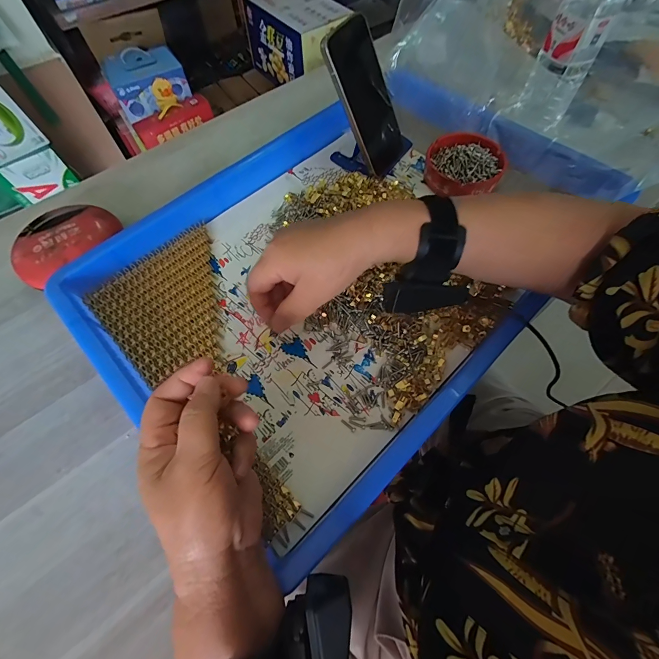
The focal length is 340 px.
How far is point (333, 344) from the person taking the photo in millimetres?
346

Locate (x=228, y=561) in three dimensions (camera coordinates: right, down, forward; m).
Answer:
(-0.057, 0.132, 0.191)

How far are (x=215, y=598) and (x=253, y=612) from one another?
27 mm

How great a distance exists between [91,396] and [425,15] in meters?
0.696

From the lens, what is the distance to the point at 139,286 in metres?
0.379

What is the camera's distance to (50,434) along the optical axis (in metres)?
0.352

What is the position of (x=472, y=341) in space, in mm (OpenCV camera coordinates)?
(143, 12, 336)

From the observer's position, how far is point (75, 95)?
1.327 meters

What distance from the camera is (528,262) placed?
27.5cm

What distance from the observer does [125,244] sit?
0.379 metres

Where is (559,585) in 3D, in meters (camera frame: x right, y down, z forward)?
(0.134, 0.149, 0.196)

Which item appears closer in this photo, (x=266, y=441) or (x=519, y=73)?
(x=266, y=441)

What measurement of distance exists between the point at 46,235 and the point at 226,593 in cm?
44.7

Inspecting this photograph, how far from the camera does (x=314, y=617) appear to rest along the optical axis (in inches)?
7.89

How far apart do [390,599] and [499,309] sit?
0.338 m

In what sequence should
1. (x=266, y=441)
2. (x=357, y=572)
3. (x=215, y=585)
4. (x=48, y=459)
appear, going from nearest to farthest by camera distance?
(x=215, y=585), (x=266, y=441), (x=48, y=459), (x=357, y=572)

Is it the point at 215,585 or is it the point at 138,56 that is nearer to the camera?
the point at 215,585

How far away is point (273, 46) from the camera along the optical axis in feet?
4.662

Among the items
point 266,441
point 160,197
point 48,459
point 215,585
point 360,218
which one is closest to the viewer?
point 215,585

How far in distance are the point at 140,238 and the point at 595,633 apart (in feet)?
1.608

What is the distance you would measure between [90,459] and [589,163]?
25.32 inches

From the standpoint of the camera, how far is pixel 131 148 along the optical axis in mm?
1581
